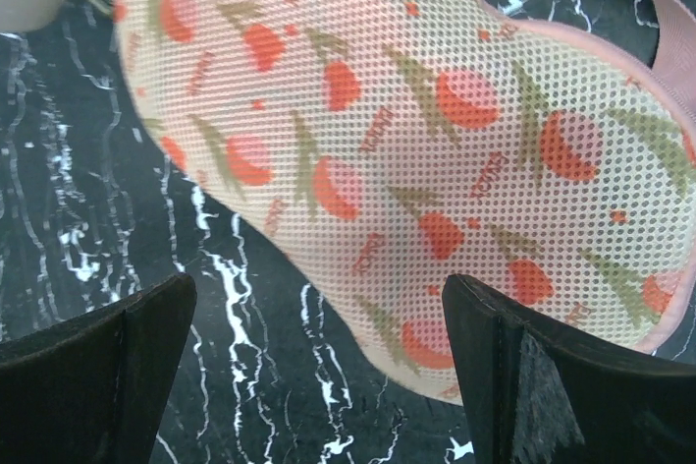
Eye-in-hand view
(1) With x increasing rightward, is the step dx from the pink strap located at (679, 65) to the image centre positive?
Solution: no
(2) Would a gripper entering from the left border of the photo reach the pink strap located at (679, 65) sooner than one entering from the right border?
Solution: no
